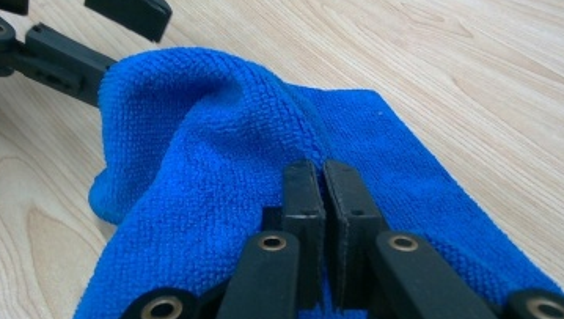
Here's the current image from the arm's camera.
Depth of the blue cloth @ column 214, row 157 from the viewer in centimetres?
Measured from the camera, the blue cloth @ column 214, row 157 is 11.7 cm away.

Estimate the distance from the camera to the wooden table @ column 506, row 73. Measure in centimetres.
The wooden table @ column 506, row 73 has a depth from the camera of 21.7 cm.

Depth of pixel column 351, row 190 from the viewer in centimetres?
Pixel column 351, row 190 appears at a camera distance of 8.9 cm.

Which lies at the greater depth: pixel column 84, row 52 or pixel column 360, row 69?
Between pixel column 84, row 52 and pixel column 360, row 69, the object deeper in the scene is pixel column 360, row 69.

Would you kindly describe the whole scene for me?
A bright blue, textured cloth lies partly bunched up on a light wood-grain surface. Black gripper fingers reach over it from the bottom of the view, and parts of another black device appear at the upper left, next to a raised fold of the cloth.

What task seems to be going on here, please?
A robot seems to be handling a piece of cloth, perhaps to fold it.

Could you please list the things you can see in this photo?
Blue cloth, black grippers, wood-grain surface

